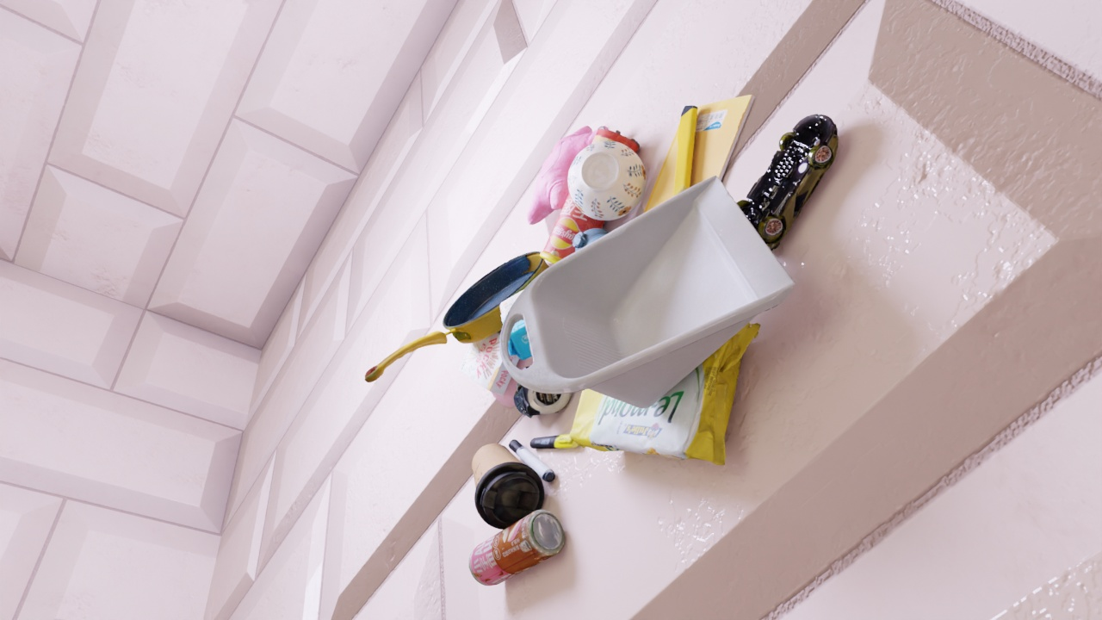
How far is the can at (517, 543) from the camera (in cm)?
100.5
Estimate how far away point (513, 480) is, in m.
1.032
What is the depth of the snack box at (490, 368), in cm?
123.6
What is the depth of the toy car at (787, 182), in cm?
83.1
